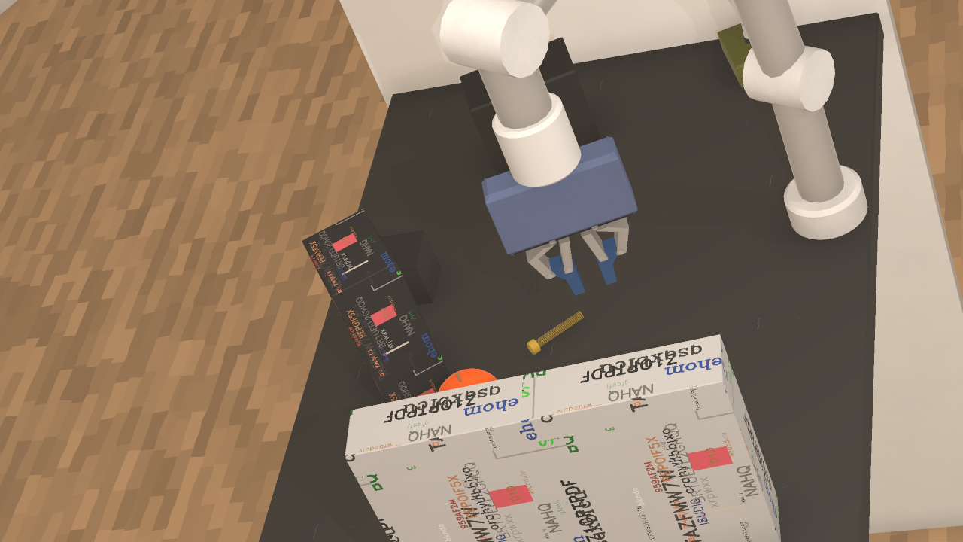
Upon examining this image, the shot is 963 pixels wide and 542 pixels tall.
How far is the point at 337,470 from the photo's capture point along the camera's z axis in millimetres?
1811

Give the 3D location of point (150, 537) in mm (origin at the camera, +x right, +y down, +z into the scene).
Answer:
(-488, 391, 3022)

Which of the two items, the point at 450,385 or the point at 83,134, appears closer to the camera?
the point at 450,385

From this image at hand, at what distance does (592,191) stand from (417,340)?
1.020 ft

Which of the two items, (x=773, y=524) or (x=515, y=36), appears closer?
(x=515, y=36)

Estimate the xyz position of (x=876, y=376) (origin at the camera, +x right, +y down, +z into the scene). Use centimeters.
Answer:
(46.1, 12.2, 239.5)

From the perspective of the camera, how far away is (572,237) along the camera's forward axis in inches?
76.39

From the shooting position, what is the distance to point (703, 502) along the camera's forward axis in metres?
1.56

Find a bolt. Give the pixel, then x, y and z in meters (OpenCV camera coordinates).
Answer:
[553,333], at (0.064, 0.056, 1.837)

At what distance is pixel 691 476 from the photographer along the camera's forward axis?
154.0 centimetres

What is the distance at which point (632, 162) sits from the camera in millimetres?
1993

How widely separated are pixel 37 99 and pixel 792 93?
260.8 centimetres

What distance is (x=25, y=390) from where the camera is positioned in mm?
3380

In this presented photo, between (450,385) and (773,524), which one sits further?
(450,385)

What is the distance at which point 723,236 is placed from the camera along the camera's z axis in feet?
6.14

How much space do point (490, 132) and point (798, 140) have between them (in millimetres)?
358

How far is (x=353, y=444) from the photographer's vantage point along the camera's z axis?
5.084ft

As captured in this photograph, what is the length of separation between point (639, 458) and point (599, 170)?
21.6 centimetres
